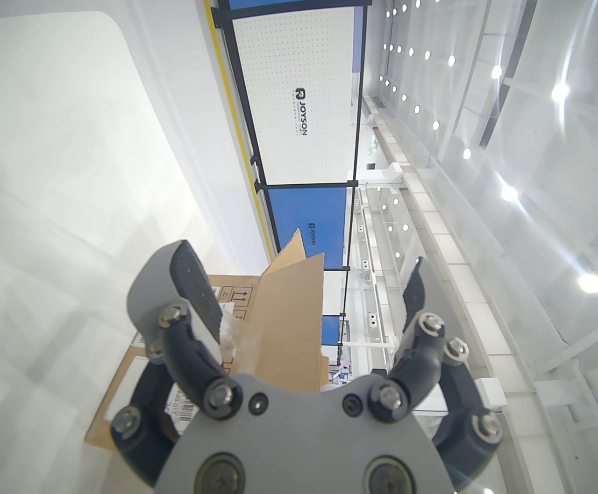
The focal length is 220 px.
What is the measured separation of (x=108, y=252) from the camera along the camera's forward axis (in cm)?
26.6

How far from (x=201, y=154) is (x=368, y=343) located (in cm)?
702.0

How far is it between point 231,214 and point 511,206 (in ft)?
20.367

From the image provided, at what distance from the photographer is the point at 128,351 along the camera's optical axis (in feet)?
0.958

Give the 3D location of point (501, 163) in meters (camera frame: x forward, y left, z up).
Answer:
(5.113, -4.715, 2.025)

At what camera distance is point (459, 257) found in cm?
633.4

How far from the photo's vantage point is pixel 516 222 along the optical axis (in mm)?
4830

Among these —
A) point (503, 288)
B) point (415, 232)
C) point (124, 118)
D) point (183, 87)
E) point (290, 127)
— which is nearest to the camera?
point (124, 118)

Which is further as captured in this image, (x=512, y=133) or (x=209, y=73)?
(x=512, y=133)

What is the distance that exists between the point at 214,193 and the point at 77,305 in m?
1.648

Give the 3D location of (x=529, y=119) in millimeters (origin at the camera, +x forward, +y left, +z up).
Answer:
(4278, -4742, 2715)

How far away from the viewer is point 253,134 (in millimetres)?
2230

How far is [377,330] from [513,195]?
505.3cm

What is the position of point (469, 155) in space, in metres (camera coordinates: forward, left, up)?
(6.098, -4.608, 2.580)

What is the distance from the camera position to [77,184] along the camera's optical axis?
0.749ft

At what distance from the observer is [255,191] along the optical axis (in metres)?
2.607

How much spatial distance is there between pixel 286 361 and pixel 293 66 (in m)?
2.269

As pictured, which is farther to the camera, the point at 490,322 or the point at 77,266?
the point at 490,322

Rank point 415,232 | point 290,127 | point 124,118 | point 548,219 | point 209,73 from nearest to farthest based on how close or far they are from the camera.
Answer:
point 124,118
point 209,73
point 290,127
point 548,219
point 415,232

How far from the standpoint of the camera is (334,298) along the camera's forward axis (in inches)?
160.79

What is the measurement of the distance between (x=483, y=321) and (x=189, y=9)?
23.978 feet

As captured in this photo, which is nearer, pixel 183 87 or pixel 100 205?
pixel 100 205

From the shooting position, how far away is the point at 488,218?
18.360 feet
